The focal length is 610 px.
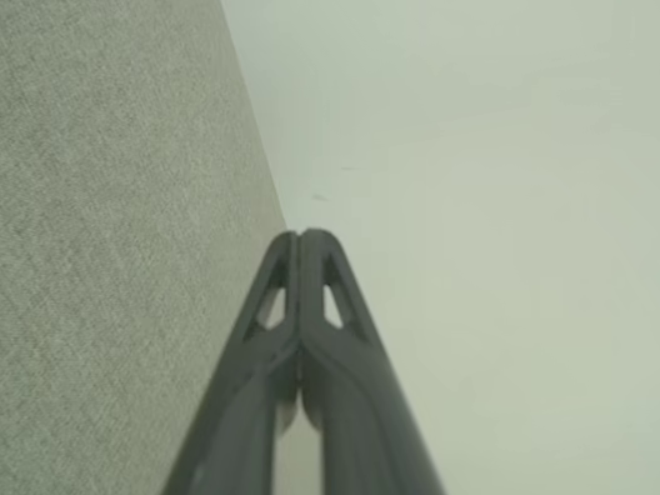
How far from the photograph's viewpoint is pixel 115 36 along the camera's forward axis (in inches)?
10.92

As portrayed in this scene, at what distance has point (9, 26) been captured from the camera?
202 mm

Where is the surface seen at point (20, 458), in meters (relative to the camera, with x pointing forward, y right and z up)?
(0.183, -0.096, -0.066)

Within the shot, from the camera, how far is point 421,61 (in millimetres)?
487

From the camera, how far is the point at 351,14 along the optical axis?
478mm

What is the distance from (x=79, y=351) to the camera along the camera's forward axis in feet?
0.717

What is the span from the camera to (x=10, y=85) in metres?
0.199

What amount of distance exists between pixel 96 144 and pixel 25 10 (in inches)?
2.30

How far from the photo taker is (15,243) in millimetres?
192

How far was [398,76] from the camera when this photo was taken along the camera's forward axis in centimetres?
49.6

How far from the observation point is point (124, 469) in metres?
0.237

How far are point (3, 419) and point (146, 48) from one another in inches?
7.97

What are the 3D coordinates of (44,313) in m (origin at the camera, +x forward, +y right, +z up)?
(0.201, -0.097, -0.022)

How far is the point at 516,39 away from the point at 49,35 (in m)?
0.360

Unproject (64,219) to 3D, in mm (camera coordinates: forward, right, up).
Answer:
(220, -99, 11)
